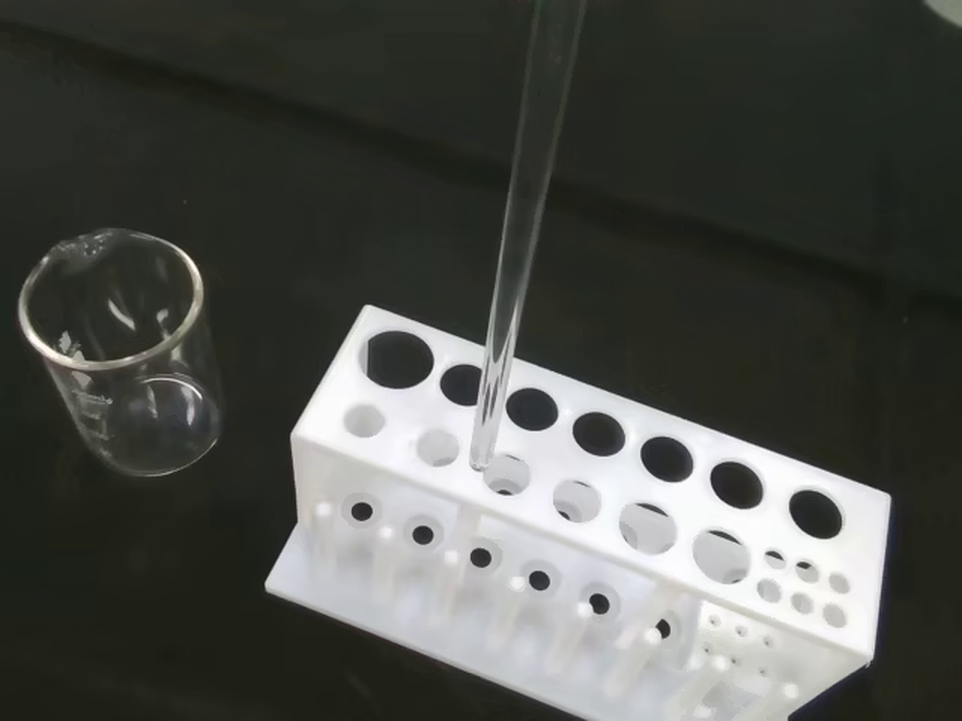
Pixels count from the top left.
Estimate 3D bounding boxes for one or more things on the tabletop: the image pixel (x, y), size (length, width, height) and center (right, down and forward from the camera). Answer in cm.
- glass beaker: [114, 317], [6.9, 6.5, 9.5], [-15.2, 0.0, 40.3] cm

